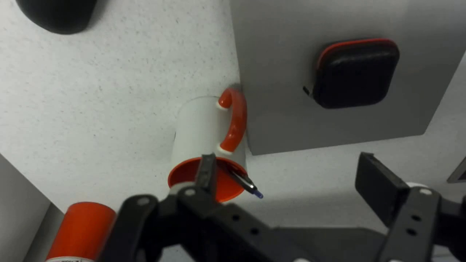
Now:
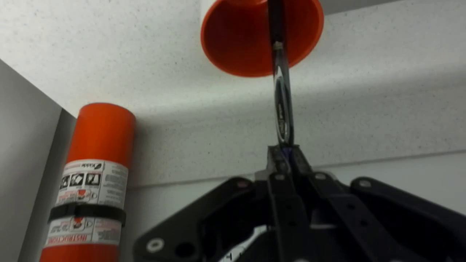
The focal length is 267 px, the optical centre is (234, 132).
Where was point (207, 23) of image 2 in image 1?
[175, 171]
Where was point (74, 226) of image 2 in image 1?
out of view
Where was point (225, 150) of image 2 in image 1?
hidden
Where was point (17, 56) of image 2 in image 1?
[30, 167]
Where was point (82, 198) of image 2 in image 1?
out of view
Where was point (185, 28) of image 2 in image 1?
[164, 155]
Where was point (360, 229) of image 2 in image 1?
on the gripper
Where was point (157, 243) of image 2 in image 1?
on the gripper
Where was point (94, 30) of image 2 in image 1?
[95, 153]
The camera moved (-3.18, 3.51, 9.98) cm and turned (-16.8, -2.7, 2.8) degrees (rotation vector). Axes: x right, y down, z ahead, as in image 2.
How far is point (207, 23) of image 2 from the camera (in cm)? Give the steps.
Same point in image 1: (175, 171)
Lens distortion: small
With the camera's turn undone = (175, 171) rotated by (16.8, 2.7, -2.8) degrees = (188, 95)
Parallax in y = 95 - 23 = 72 px
Pixels from centre = 95 - 132 = -37 px
Depth = (focal length * move down - pixels from centre * move ahead) / parallax = (267 * 3.51 - (-37) * 9.98) / 72 = (937.17 - (-369.26)) / 72 = 1306.43 / 72 = 18.1 cm
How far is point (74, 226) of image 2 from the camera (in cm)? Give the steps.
Same point in image 1: out of view, so can't triangulate
Depth by eye: about 30.4 cm
